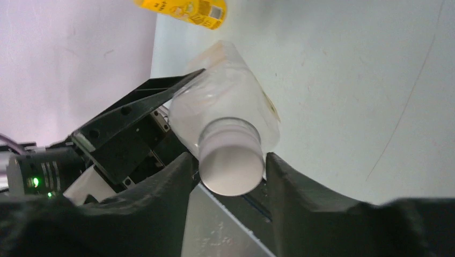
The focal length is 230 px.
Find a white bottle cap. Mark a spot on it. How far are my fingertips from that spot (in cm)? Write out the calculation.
Where the fingertips would meet: pixel (228, 156), depth ≈ 14.9 cm
White bottle cap: pixel (231, 160), depth ≈ 13.2 cm
Forward = object depth - fingertip depth = 13.2 - 14.9 = -1.7 cm
Right of the fingertips ≈ 0.2 cm
Down from the fingertips ≈ 0.0 cm
Total distance = √(forward² + right² + down²) = √((-1.7)² + 0.2² + 0.0²) = 1.7 cm
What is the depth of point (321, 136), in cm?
35.2
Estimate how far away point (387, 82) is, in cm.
28.4
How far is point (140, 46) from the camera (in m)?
0.734
